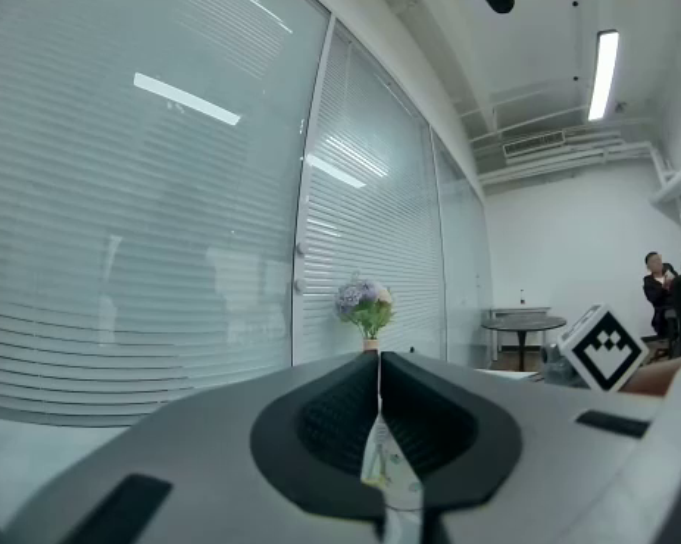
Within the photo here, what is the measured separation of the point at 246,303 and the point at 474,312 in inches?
81.10

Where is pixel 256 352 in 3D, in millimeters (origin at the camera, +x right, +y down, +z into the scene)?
(-201, 192, 521)

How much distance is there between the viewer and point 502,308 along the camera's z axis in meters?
2.646

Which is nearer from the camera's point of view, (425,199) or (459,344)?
(425,199)

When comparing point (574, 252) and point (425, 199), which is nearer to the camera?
point (425, 199)

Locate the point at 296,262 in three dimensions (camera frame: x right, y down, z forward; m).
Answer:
(-0.117, -0.024, 0.593)

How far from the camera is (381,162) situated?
935mm

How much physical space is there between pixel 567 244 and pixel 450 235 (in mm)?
2332

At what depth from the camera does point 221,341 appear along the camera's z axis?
0.467 m

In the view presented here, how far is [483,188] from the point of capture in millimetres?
3008

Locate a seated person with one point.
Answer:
[664, 284]

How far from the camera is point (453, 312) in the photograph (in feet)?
4.786

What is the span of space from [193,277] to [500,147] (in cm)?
399.2

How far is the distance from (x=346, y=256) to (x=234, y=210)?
1.237ft

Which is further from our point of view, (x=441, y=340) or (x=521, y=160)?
(x=521, y=160)

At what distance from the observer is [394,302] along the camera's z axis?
36.75 inches

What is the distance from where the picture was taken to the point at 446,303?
136.0cm

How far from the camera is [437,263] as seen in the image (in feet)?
4.285

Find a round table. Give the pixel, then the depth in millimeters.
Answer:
[525, 325], 1576 millimeters
